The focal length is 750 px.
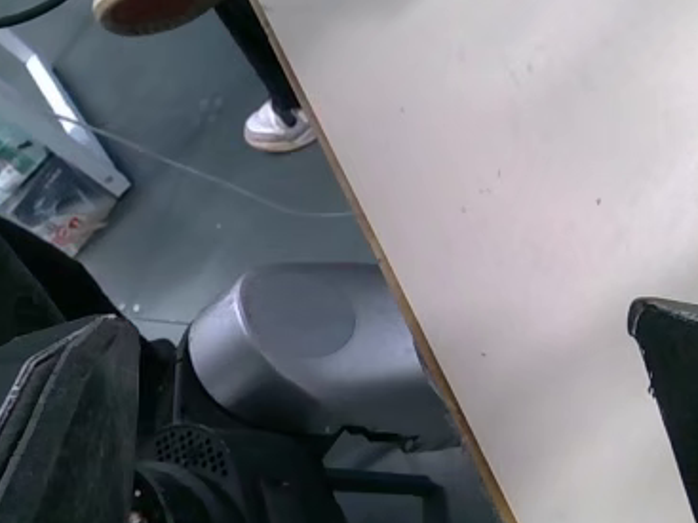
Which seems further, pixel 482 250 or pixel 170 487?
pixel 170 487

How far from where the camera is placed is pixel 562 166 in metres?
0.190

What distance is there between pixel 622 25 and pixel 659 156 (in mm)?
44

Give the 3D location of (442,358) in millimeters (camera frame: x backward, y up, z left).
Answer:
(-182, -24, -23)

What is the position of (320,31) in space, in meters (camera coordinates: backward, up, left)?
(-0.265, 0.080, 0.010)

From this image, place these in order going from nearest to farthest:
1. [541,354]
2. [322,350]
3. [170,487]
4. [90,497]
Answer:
[90,497]
[541,354]
[170,487]
[322,350]

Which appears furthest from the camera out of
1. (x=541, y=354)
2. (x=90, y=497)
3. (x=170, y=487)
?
(x=170, y=487)

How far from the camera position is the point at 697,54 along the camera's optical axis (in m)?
0.185

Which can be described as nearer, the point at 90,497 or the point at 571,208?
the point at 90,497

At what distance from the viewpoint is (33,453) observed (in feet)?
0.213

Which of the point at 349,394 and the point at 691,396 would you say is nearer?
the point at 691,396

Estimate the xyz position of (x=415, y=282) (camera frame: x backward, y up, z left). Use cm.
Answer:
(-19.7, -0.6, -1.7)

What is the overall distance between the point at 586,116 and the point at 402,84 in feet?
0.203

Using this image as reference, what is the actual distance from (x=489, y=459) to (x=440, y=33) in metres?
0.134

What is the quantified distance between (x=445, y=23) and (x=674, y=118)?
0.083 meters

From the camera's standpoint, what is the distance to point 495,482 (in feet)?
0.534

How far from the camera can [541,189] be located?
7.48 inches

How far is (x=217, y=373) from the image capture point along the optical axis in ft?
1.164

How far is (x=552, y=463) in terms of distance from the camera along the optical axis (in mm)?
156

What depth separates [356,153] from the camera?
0.229m

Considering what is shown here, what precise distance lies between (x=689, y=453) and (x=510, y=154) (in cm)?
12.0

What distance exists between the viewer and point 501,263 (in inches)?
7.32

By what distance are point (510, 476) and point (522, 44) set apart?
0.122m
